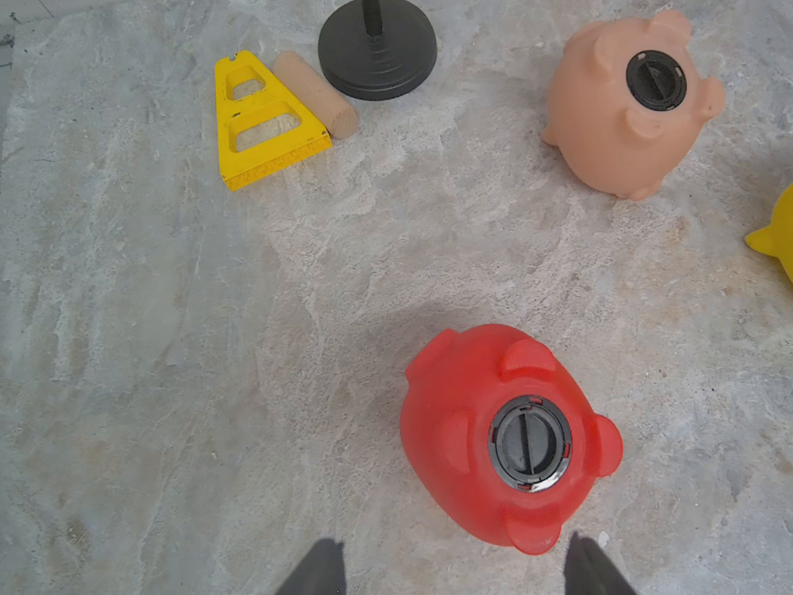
Query: Where do I need to move, side to side and up and down, to be pointing at the tan cylinder?
A) right by 122 millimetres / down by 57 millimetres
B) left by 122 millimetres / down by 57 millimetres
C) left by 122 millimetres / up by 57 millimetres
D) right by 122 millimetres / up by 57 millimetres
Result: C)
Query: Distance from the jaw tips to the tan cylinder along the approach axis?
A) 784 millimetres
B) 360 millimetres
Result: B)
